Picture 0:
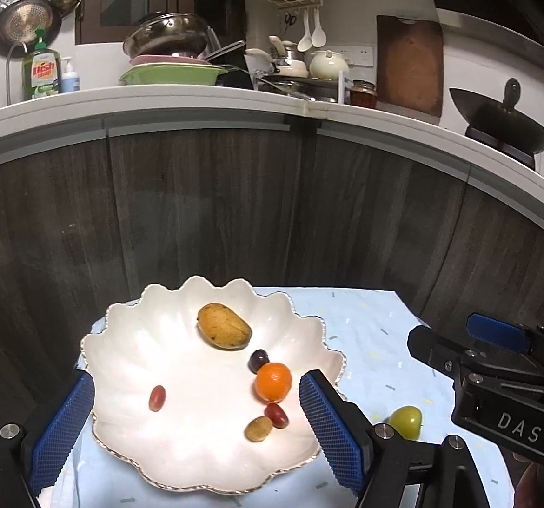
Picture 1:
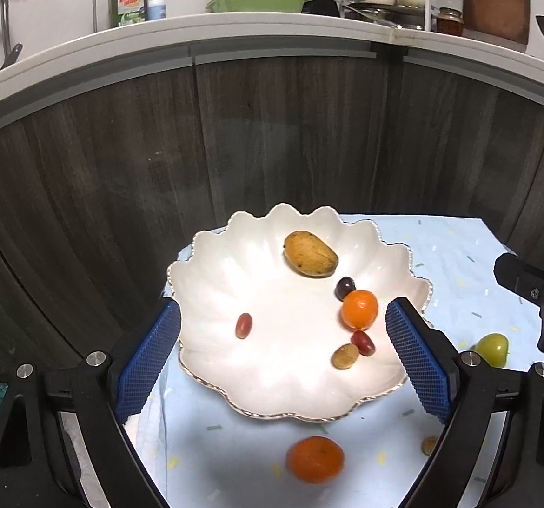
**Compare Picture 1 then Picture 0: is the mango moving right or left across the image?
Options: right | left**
left

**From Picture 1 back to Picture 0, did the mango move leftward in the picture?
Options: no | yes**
yes

